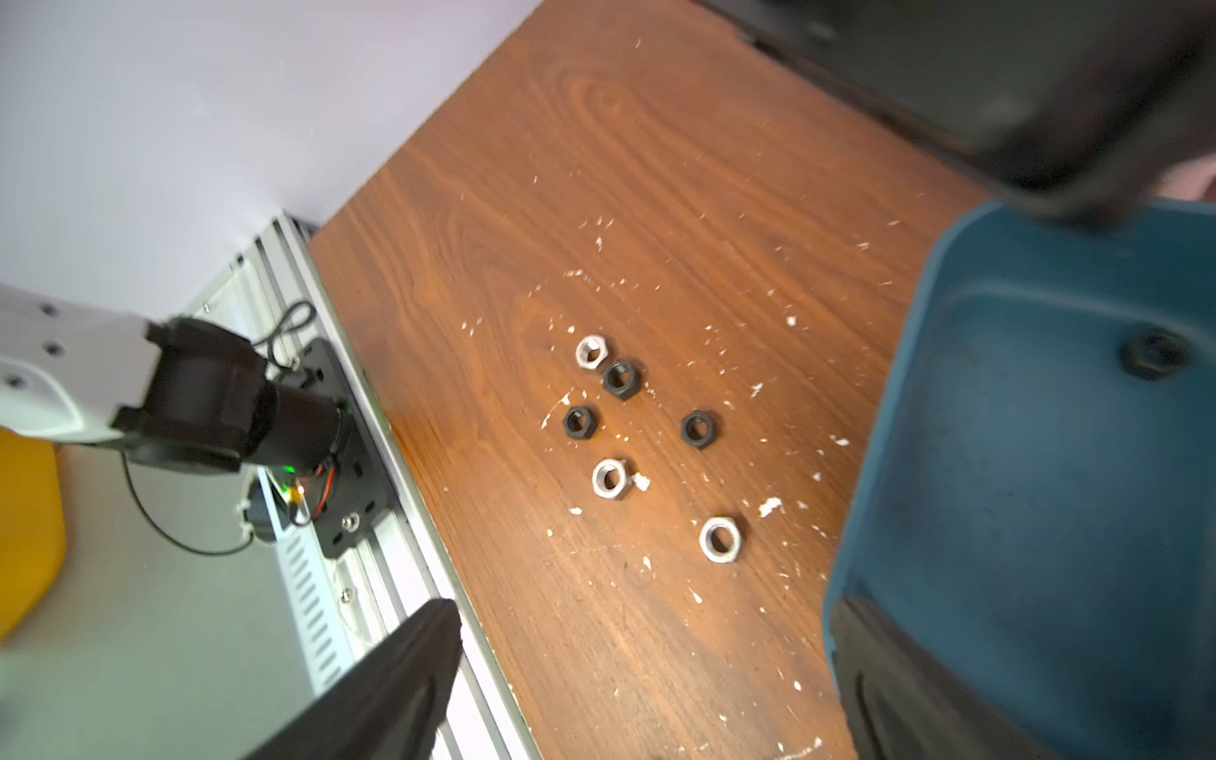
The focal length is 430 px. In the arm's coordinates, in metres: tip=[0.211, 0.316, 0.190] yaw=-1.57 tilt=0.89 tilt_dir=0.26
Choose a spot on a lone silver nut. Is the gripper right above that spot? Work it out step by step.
Lone silver nut: at (719, 539)
Going straight down, the gripper lands at: (729, 593)
Error right in the picture ≈ -0.004 m
Error up in the picture ≈ 0.028 m
Picture right, in the arm's axes = (cos(yaw), sin(yaw)) = (cos(-1.57), sin(-1.57)) = (0.001, -1.000)
Picture up, in the arm's axes = (-sin(yaw), cos(yaw)) = (1.000, 0.001)
Move = error right · picture right + error up · picture up = -0.004 · (0.001, -1.000) + 0.028 · (1.000, 0.001) = (0.028, 0.004) m
New position = tip + move = (0.211, 0.316) + (0.028, 0.004) = (0.239, 0.320) m
Length of the move = √(0.028² + 0.004²) = 0.028 m
Lined up (within 0.02 m)? 0.028 ≥ 0.02, so no
